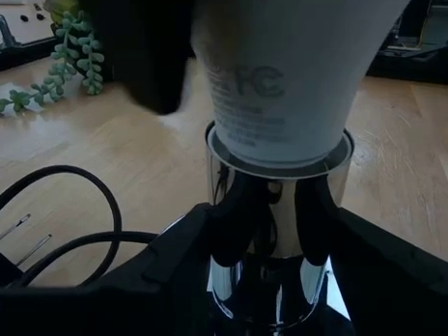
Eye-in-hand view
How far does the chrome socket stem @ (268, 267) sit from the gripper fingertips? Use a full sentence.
The chrome socket stem @ (268, 267) is located 21 mm from the end effector's fingertips.
